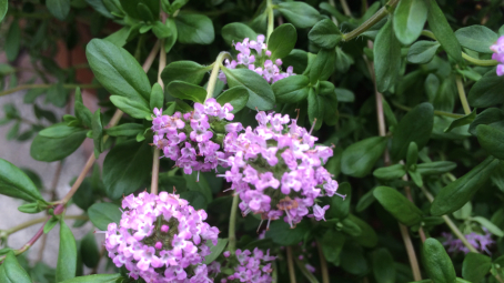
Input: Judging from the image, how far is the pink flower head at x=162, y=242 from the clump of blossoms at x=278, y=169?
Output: 20 mm
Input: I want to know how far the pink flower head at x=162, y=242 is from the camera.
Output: 101 mm
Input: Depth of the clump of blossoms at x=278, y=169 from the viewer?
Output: 99 mm
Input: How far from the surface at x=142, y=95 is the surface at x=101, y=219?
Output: 24 mm
